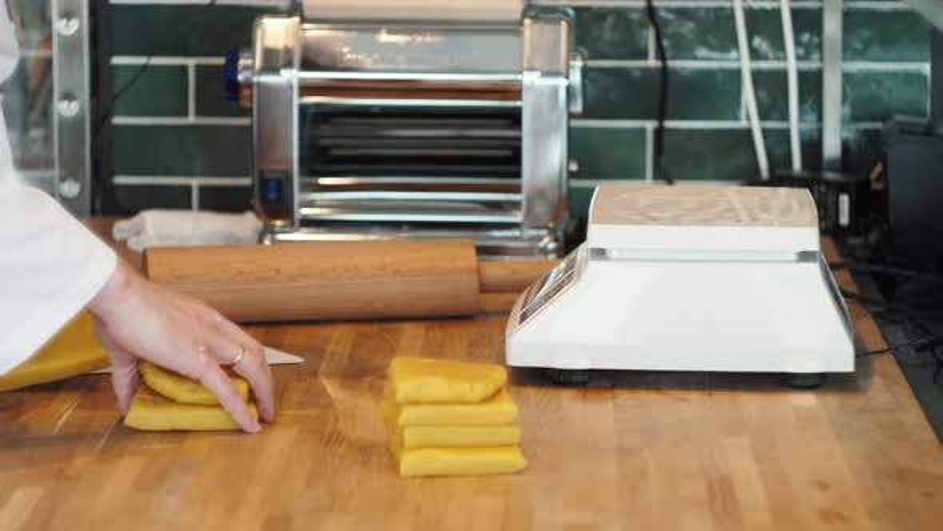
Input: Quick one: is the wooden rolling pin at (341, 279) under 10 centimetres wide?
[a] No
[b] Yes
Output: [b]
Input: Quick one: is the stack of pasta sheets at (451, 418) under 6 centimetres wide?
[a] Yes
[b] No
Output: [b]
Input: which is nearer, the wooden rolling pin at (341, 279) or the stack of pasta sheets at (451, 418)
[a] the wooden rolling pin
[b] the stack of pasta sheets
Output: [b]
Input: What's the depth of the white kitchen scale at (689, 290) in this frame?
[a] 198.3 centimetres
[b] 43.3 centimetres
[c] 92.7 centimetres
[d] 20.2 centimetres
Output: [a]
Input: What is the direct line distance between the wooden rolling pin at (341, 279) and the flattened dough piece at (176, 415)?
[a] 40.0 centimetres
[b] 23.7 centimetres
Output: [a]
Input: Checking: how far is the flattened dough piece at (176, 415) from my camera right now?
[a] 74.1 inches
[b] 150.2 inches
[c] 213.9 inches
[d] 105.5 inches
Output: [a]
